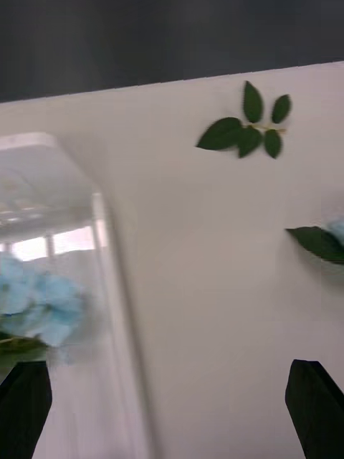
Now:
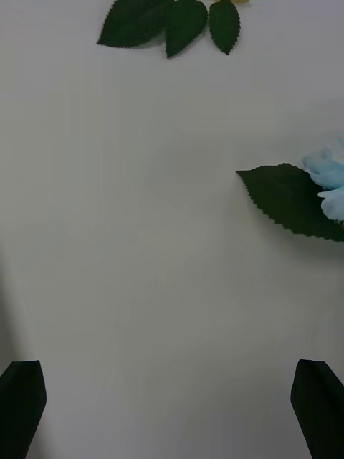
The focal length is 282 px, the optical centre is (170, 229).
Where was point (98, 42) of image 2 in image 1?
[196, 146]
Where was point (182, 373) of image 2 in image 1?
[255, 369]
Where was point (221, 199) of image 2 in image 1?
[276, 247]
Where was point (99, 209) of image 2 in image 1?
[196, 247]
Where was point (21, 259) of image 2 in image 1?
[142, 277]
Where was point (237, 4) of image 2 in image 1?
[280, 132]
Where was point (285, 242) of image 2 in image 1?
[320, 278]
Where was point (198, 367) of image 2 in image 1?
[266, 365]
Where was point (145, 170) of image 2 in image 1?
[227, 224]
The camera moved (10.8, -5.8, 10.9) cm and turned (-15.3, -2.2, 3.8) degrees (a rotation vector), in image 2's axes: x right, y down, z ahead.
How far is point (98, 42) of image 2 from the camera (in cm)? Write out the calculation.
Match in image 1: (196, 146)
Lens distortion: small
With the camera's turn undone = (196, 146) rotated by (15.3, 2.2, -3.8) degrees = (202, 52)
Shift in x = 202 - 98 = 104 px
Pixels from centre = 202 - 170 = 32 px
Depth = (focal length * move right - pixels from centre * move ahead) / shift = (282 * 10.8 - 32 * 10.9) / 104 = (3045.6 - 348.8) / 104 = 2696.8 / 104 = 25.9 cm
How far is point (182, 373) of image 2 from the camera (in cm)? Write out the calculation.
Match in image 1: (255, 369)
Lens distortion: small
With the camera's turn undone = (255, 369) rotated by (15.3, 2.2, -3.8) degrees = (265, 280)
Shift in y = 280 - 373 = -93 px
Pixels from centre = 280 - 229 = 51 px
Depth = (focal length * move down - pixels from centre * move ahead) / shift = (282 * (-5.8) - 51 * 10.9) / (-93) = (-1635.6 - 555.9) / (-93) = -2191.5 / (-93) = 23.6 cm
